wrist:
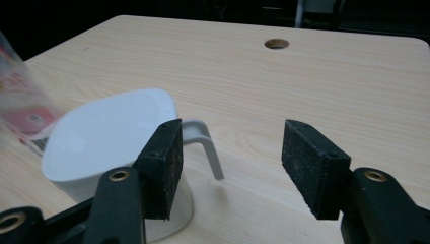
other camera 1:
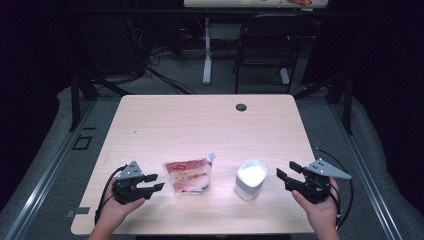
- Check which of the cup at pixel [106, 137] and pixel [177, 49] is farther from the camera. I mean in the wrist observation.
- Pixel [177, 49].
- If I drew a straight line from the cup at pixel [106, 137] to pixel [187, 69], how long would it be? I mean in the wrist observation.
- 28.5 cm.
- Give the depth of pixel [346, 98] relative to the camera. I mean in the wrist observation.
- 30.9 cm.
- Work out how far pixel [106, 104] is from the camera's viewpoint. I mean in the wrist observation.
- 17.7 cm.
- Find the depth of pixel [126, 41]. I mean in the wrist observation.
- 54.4 cm.
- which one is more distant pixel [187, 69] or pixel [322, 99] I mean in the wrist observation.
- Pixel [187, 69].
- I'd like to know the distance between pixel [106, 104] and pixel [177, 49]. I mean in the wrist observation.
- 33.5 cm.
